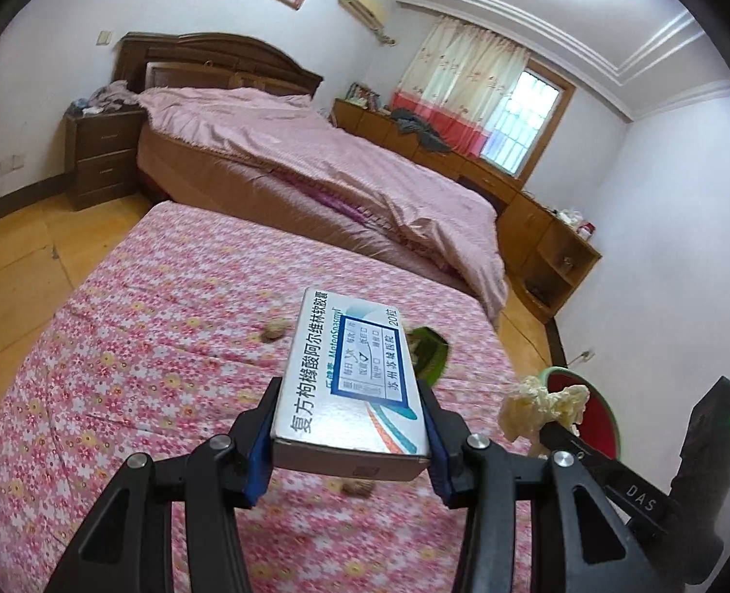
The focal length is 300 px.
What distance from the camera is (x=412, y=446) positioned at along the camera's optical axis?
8.4 cm

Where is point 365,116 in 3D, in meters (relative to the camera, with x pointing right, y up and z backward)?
(0.019, 2.048, -2.953)

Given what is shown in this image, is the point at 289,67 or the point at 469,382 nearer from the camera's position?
the point at 469,382

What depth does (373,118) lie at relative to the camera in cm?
293.0

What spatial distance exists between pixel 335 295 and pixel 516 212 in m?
3.073

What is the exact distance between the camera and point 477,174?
2.765 metres

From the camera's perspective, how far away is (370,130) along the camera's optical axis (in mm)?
2985

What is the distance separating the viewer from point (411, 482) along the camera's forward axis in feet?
0.679

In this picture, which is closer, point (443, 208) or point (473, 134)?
point (443, 208)

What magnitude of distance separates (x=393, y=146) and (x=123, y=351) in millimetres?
3285

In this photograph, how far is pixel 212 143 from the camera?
38.71 inches

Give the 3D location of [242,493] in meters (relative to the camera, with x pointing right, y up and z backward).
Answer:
(-0.030, -0.049, -0.058)

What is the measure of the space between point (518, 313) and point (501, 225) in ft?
3.542

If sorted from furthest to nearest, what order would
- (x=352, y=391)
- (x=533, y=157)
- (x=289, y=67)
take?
(x=533, y=157), (x=289, y=67), (x=352, y=391)

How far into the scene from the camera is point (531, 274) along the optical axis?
2529 mm

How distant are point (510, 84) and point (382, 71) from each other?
155.2cm

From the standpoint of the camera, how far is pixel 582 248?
2.084m

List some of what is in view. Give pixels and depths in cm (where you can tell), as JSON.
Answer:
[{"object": "flowery pink table cloth", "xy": [139, 375], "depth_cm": 17.6}, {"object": "dark green packet", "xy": [429, 353], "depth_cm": 29.3}, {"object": "pink bed", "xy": [308, 148]}]
